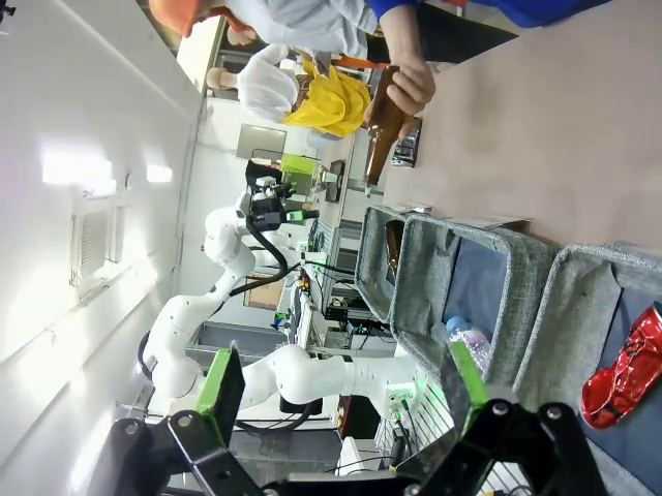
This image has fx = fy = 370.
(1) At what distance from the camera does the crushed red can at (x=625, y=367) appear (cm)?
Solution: 24.0 centimetres
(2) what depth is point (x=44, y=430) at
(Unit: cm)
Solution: 201.2 centimetres
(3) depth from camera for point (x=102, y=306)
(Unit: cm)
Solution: 307.2 centimetres
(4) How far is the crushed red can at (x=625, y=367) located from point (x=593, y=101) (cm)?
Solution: 31.0 centimetres
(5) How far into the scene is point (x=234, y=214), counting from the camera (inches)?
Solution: 40.3 inches
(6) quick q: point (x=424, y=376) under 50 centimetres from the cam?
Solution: no
